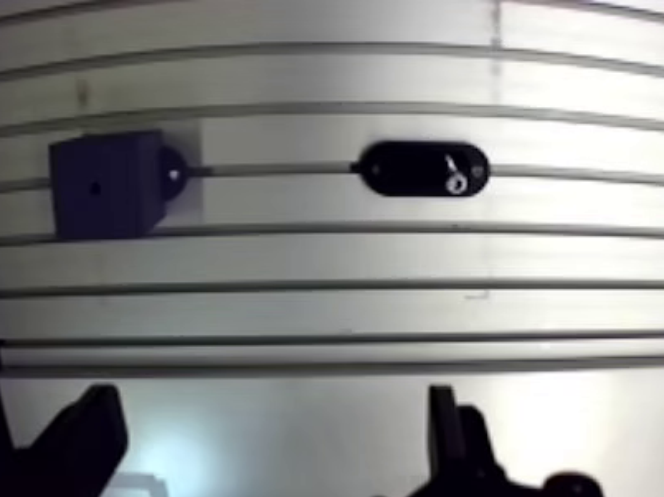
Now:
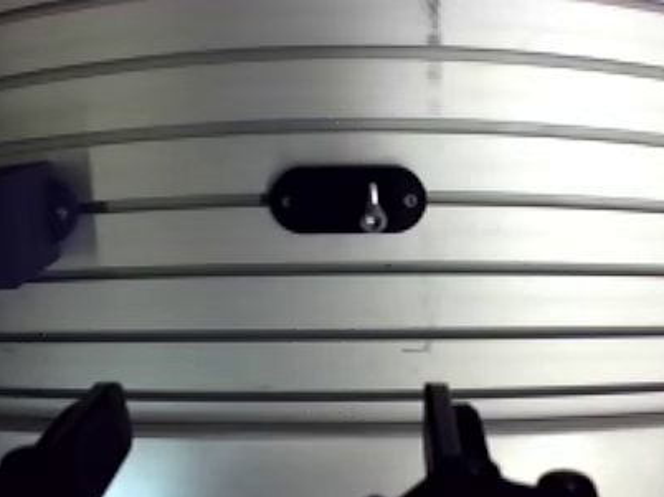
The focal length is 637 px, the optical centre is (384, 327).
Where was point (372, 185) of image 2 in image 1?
[448, 157]
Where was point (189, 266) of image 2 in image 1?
[285, 224]
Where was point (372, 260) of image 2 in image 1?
[442, 220]
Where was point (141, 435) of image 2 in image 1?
[231, 376]
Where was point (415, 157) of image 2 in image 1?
[481, 136]
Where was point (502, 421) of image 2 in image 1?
[543, 361]
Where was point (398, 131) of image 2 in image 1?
[468, 115]
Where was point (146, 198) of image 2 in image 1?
[249, 165]
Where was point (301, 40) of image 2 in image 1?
[390, 37]
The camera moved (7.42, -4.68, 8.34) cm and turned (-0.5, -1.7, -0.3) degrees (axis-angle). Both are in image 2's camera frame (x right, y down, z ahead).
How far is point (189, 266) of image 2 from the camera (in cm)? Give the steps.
Same point in image 1: (285, 224)
Lens distortion: too large to triangulate
Depth by eye ~ 44.2 cm
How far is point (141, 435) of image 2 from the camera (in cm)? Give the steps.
Same point in image 1: (231, 376)
Lens distortion: too large to triangulate
Depth by eye ~ 47.2 cm
